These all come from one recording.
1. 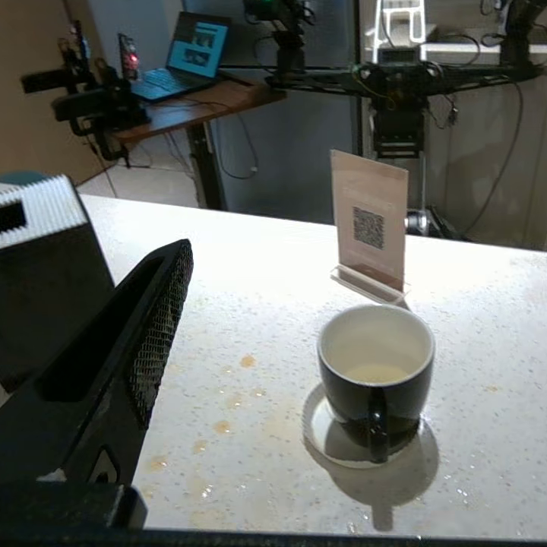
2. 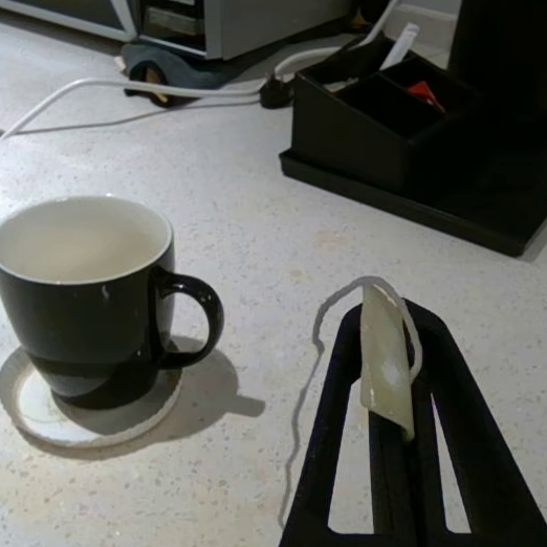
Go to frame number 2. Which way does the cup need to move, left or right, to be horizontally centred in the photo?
Right
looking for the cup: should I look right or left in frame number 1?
Right
